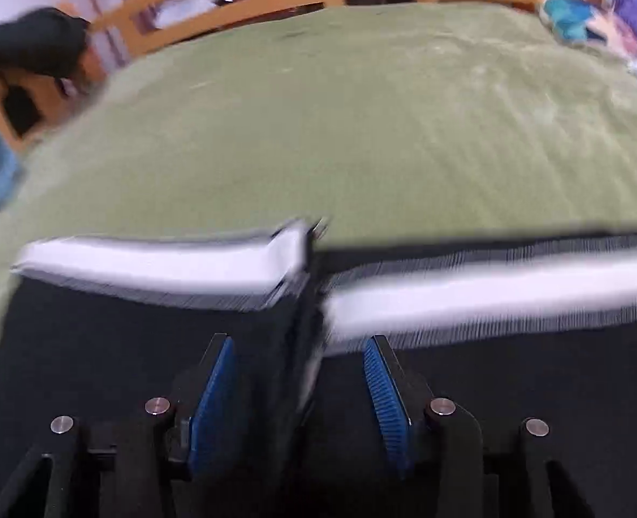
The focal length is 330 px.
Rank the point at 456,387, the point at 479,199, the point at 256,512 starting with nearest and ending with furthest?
the point at 256,512 → the point at 456,387 → the point at 479,199

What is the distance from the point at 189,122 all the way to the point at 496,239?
0.45 meters

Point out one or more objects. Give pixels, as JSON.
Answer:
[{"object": "black pants", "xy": [94, 350]}, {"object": "dark garment", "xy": [29, 42]}]

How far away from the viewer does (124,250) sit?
0.21 m

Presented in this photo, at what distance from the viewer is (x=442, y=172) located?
27.4cm

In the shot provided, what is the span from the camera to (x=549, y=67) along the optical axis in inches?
16.00

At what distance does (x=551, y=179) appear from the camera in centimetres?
24.7

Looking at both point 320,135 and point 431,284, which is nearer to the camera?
point 431,284

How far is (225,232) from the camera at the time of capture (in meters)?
0.27

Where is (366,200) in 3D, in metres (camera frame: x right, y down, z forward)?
(0.039, -0.047, 0.266)

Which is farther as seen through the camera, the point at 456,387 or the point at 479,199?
the point at 479,199

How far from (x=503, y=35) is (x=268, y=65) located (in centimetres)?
52.5

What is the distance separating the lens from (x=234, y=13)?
772 mm

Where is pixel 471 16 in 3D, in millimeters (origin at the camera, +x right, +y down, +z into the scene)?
(403, -616, 614)

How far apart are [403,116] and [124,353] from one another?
35.4cm

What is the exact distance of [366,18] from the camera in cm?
65.6

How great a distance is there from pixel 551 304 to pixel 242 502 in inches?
6.91

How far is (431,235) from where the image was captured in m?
0.23
